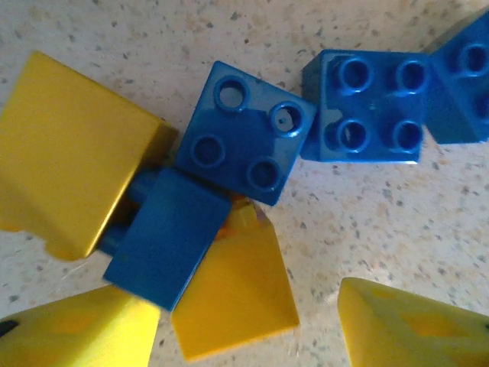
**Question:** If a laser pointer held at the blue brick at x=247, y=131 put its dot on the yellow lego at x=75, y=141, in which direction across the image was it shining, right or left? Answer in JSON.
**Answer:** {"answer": "left"}

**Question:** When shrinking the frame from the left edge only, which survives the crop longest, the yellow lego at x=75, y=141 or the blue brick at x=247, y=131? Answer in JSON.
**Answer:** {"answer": "the blue brick"}

